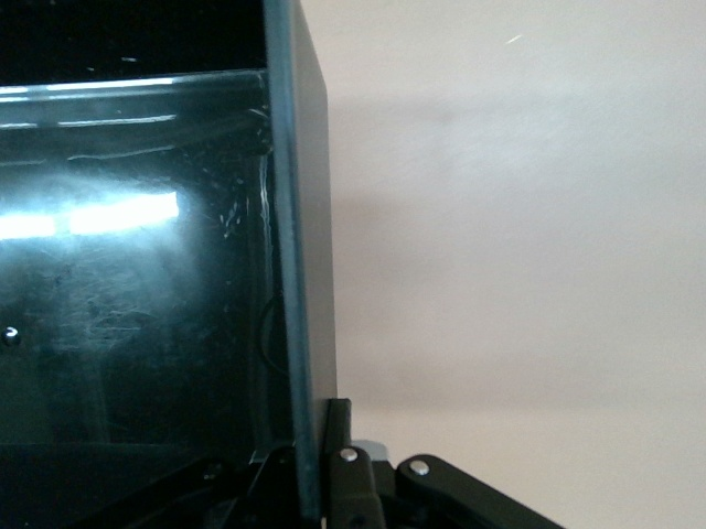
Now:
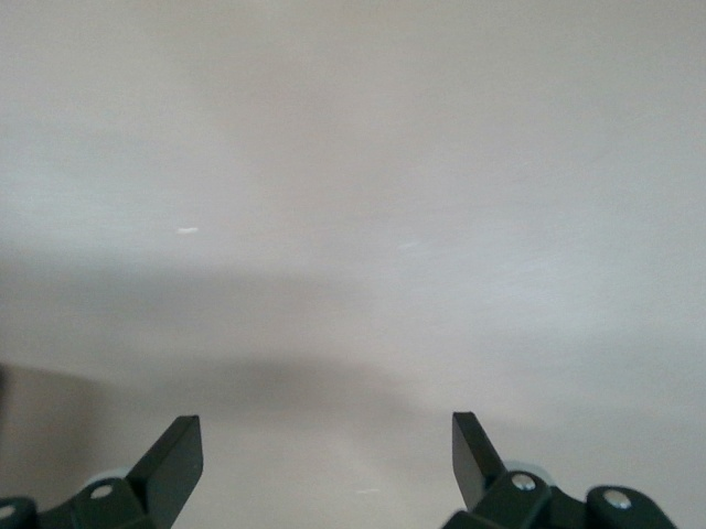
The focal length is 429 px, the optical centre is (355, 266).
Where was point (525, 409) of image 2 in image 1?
[384, 205]
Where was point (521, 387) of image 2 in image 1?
[377, 190]
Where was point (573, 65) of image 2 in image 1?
out of view
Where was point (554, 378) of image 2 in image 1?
[400, 177]
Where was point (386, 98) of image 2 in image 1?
out of view
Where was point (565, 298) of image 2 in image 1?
[395, 113]
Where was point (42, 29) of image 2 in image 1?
out of view
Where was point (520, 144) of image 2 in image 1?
out of view
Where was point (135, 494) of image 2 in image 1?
on the gripper
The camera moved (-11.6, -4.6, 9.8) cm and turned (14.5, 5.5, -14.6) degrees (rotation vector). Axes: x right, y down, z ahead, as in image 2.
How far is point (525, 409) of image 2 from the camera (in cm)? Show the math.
Match in image 1: (384, 205)
Lens distortion: small
Corrected for the turn = (384, 205) rotated by (-14.5, -5.5, 14.6) degrees = (344, 317)
Shift in x = 344 − 525 = -181 px
Pixels from centre = 344 − 355 = -11 px
Depth = (focal length × move right − pixels from centre × move ahead) / shift = (429 × (-11.6) − (-11) × 9.8) / (-181) = (-4976.4 − (-107.8)) / (-181) = -4868.6 / (-181) = 26.9 cm
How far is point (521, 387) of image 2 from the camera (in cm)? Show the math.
Match in image 1: (377, 190)
Lens distortion: small
Corrected for the turn = (377, 190) rotated by (-14.5, -5.5, 14.6) degrees = (340, 301)
Shift in x = 340 − 521 = -181 px
Pixels from centre = 340 − 355 = -15 px
Depth = (focal length × move right − pixels from centre × move ahead) / shift = (429 × (-11.6) − (-15) × 9.8) / (-181) = (-4976.4 − (-147)) / (-181) = -4829.4 / (-181) = 26.7 cm
